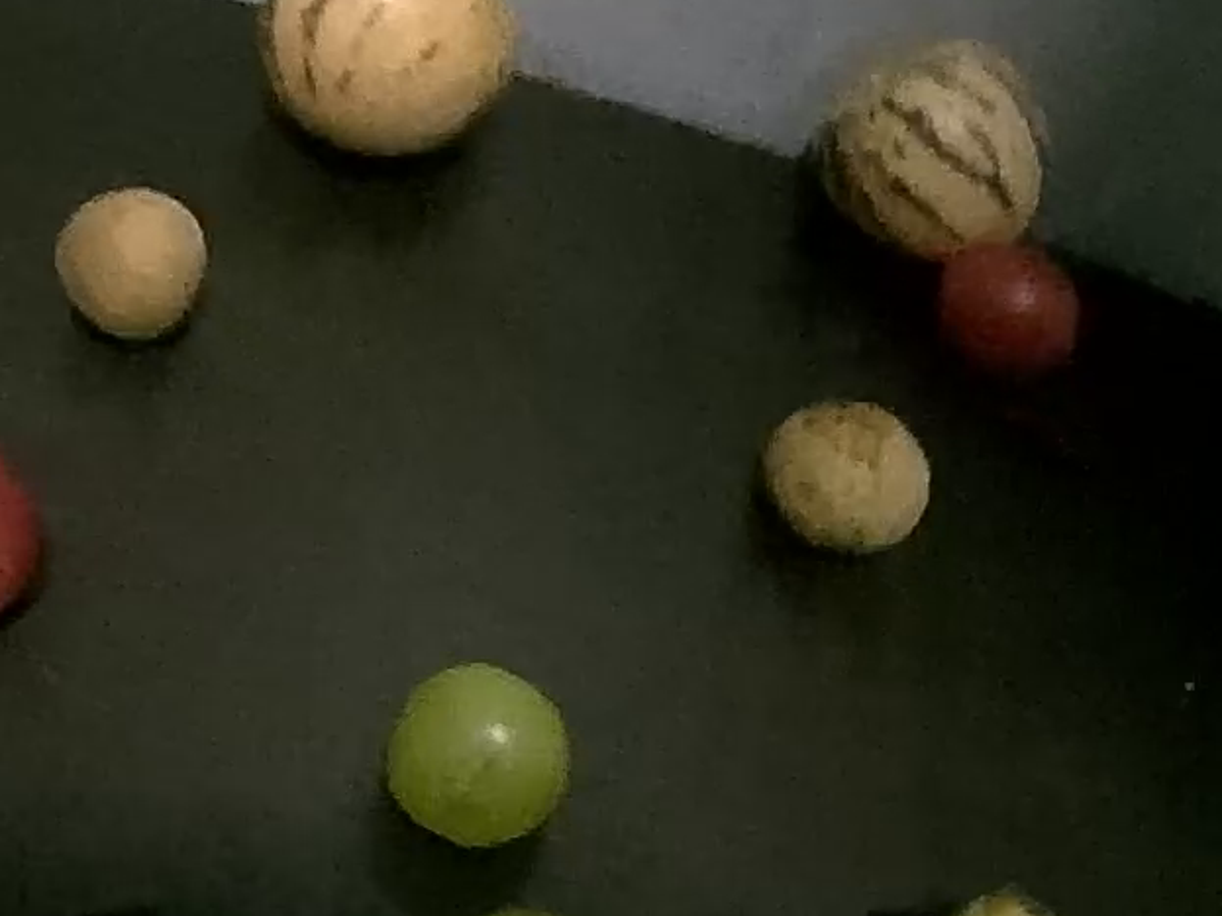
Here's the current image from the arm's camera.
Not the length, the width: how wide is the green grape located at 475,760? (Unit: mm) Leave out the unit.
26
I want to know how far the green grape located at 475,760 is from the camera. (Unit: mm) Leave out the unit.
199
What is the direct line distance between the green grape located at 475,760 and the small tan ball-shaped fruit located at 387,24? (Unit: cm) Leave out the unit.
15.0
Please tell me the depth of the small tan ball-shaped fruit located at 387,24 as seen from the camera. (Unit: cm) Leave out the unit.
26.6
